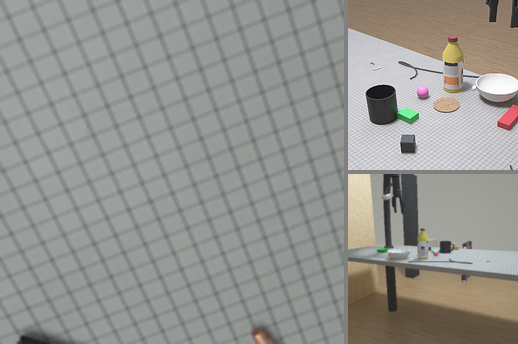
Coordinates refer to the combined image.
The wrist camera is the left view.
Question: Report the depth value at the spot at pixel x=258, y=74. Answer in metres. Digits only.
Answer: 0.429

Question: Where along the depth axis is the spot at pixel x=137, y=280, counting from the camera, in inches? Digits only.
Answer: 19.0

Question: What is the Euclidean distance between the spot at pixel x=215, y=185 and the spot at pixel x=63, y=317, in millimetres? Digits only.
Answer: 111

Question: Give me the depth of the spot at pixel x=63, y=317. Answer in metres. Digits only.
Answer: 0.487

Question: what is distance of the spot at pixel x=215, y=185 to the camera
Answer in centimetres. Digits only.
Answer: 45.8

